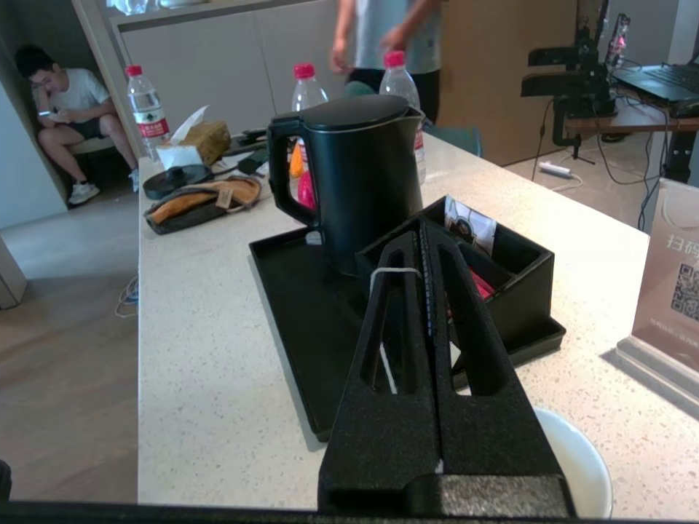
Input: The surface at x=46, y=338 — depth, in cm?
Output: 213.0 centimetres
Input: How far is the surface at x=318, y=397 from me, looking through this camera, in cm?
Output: 41.8 centimetres
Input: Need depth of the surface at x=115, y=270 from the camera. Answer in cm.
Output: 252.9 centimetres
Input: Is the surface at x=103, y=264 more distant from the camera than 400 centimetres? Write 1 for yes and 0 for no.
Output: 0
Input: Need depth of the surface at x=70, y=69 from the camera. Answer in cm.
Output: 330.3 centimetres
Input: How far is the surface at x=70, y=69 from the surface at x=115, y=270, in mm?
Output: 1687 millimetres
